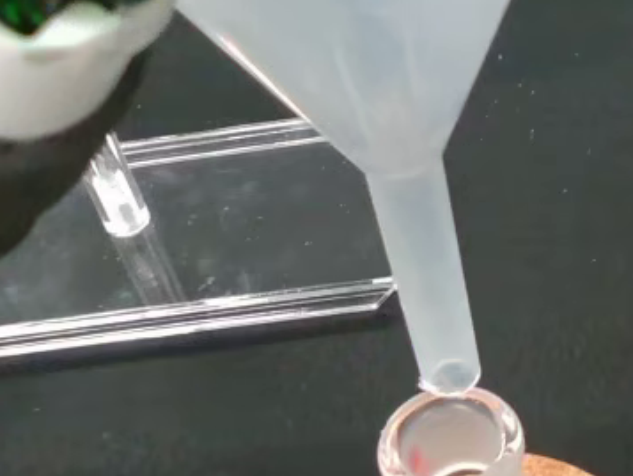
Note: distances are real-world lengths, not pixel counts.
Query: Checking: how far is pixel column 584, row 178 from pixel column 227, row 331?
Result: Roughly 132 mm
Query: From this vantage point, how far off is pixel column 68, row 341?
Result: Roughly 359 mm
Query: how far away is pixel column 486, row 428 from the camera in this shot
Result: Roughly 197 mm
